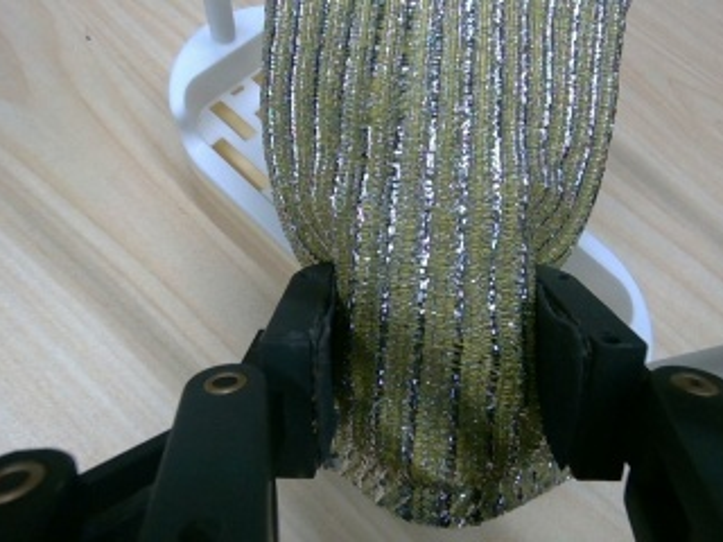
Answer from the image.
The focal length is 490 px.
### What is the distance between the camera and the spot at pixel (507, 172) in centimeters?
8.2

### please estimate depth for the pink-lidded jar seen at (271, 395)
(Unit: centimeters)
Not found.

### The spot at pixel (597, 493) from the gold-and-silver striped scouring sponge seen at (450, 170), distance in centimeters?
12.1

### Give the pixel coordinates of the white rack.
(229, 129)

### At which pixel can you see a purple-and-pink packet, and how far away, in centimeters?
Not in view.

